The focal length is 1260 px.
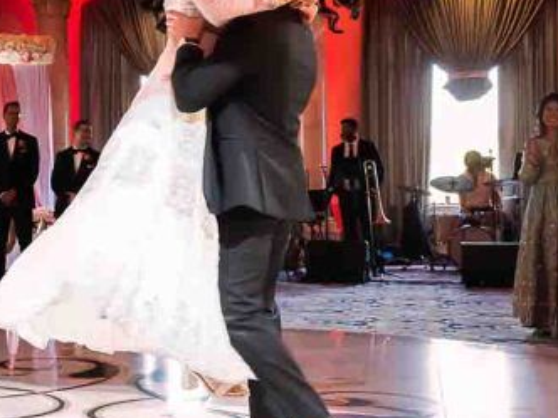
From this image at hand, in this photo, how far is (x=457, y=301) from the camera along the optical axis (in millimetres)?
9562

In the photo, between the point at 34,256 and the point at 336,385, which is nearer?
the point at 34,256

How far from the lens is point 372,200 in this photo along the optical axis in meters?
12.1

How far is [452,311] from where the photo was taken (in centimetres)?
874

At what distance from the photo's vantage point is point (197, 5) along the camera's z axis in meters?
3.27

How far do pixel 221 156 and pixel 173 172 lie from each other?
215 millimetres

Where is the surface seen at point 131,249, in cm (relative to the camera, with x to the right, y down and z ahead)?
(-39, 11, 338)

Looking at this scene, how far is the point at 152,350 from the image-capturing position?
3346 mm

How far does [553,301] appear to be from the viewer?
709 centimetres

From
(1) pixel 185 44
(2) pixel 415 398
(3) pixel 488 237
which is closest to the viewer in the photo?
(1) pixel 185 44

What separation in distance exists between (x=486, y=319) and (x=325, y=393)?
3.38m

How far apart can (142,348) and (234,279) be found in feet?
1.05

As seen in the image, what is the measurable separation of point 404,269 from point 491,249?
7.38ft

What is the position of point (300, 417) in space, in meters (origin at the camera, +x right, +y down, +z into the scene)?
(0.04, 0.52, 3.30)

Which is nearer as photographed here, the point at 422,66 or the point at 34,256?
the point at 34,256

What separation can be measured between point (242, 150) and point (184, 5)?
16.9 inches

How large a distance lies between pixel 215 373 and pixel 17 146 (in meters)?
6.74

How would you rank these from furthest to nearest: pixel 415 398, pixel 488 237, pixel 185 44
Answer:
pixel 488 237, pixel 415 398, pixel 185 44

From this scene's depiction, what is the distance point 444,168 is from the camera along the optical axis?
1373 centimetres

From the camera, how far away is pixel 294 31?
325cm

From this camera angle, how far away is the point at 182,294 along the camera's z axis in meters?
3.32

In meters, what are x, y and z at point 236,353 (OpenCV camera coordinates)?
(-0.11, 0.37, 3.29)

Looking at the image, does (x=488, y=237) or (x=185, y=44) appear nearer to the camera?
(x=185, y=44)
